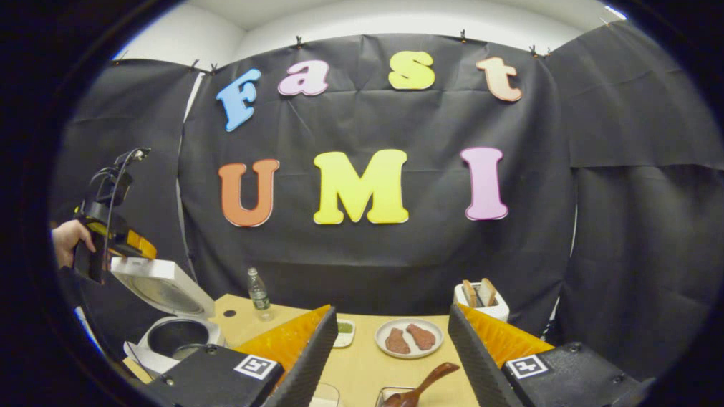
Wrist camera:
Estimate the distance between the camera and pixel (518, 137). (Unit: m) Roughly is fine. Maybe 0.78 m.
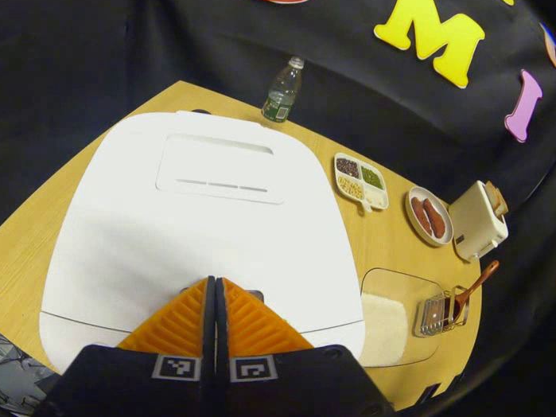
Estimate the distance between the camera and pixel (392, 336). (Unit: m) Roughly is fine. Maybe 0.37 m.
